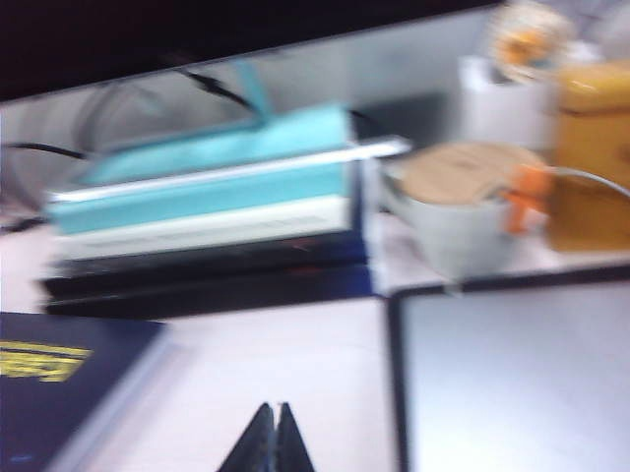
Which of these is closer to the viewer: the spot at pixel (x=205, y=124) or the spot at pixel (x=25, y=288)?
spot at pixel (x=25, y=288)
distance from camera to the spot at pixel (x=184, y=315) (centimetres)? Just the number.
37.7
What depth does the camera see the spot at pixel (x=175, y=39) at (centimetres)? Just the number.
36.8
The spot at pixel (x=205, y=124) and the spot at pixel (x=435, y=88): distance (centimetres)? Just the number.
27.6
Measure how far the spot at pixel (x=184, y=315) and the spot at pixel (x=127, y=111) are from each other. (in centimetres) Just the number.
29.4
Is the spot at pixel (x=435, y=88) more than 100 centimeters from where the picture was taken? True or false?
False
What's the z-distance of the spot at pixel (x=127, y=111) from the camera (centimetres)? Just the number.
53.9
depth from camera for the spot at pixel (x=7, y=276)
(in centimetres) Just the number.
49.2
